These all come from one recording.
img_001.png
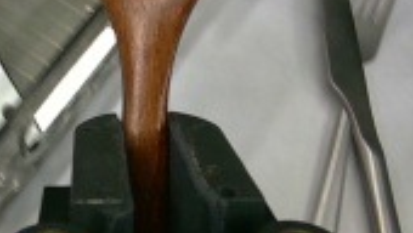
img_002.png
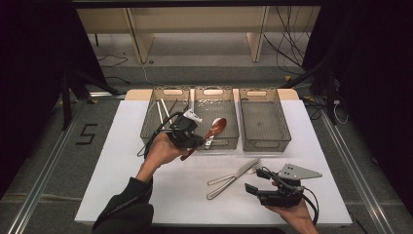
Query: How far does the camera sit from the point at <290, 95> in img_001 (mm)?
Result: 258 mm.
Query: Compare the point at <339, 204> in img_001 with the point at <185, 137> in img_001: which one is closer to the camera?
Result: The point at <185, 137> in img_001.
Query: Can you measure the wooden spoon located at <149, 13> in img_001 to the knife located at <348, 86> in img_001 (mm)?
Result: 185 mm.
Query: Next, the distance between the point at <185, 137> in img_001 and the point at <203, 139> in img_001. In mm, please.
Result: 3 mm.
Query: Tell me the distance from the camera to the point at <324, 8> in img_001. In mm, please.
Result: 270 mm.
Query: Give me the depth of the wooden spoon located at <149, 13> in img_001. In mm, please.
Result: 86 mm.
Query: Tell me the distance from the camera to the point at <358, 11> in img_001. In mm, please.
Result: 283 mm.
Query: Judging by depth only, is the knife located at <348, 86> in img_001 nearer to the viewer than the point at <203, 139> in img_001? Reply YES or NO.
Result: NO.
